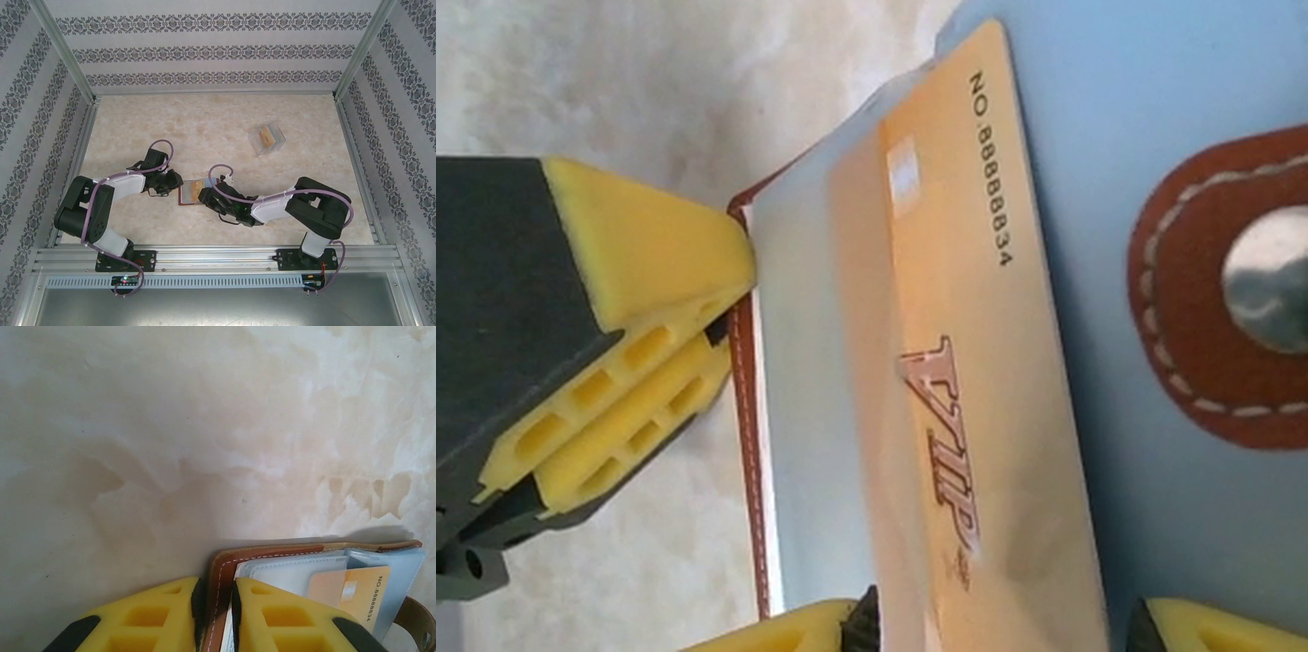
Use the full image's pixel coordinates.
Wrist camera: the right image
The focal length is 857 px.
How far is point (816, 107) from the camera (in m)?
0.164
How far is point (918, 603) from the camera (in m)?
0.122
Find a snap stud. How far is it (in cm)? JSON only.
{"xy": [1300, 278], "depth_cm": 5.9}
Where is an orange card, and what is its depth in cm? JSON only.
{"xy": [966, 443], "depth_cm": 11.0}
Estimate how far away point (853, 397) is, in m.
0.137
